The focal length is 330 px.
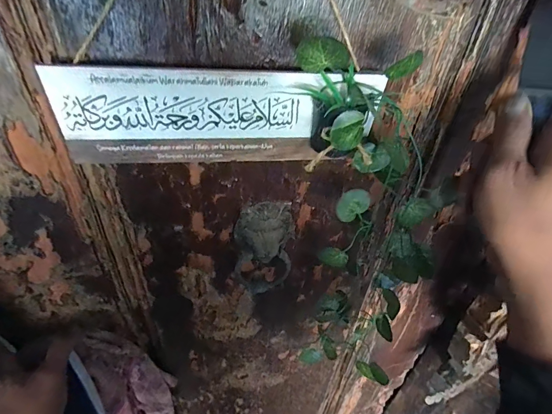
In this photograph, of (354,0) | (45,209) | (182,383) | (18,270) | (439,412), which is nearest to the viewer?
(354,0)

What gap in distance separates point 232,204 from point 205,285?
0.417 feet

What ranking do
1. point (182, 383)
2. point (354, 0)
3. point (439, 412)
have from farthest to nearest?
point (439, 412), point (182, 383), point (354, 0)

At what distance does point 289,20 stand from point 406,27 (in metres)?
0.09

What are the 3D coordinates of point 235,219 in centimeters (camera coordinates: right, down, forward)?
(-4.3, 1.3, 34.5)

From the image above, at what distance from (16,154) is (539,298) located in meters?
0.40

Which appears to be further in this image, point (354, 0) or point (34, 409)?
point (34, 409)

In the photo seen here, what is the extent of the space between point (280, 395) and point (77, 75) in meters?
0.62

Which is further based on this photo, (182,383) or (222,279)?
(182,383)

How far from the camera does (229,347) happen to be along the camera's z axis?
49.3 centimetres

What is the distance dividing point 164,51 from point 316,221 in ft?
0.72

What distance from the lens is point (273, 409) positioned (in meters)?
0.67

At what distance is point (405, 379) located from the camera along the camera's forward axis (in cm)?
69.0

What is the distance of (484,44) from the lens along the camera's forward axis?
276mm

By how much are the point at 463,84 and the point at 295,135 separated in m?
0.16

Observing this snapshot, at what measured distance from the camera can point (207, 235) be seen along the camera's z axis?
0.35m

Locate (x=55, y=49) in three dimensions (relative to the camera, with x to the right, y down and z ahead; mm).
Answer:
(-153, -109, 229)

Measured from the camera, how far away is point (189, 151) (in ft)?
0.93

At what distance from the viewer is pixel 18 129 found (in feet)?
0.84

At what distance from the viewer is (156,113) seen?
0.25 metres

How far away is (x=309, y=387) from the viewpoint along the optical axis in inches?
24.78

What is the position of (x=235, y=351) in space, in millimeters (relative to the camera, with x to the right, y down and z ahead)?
(-61, 221, 504)
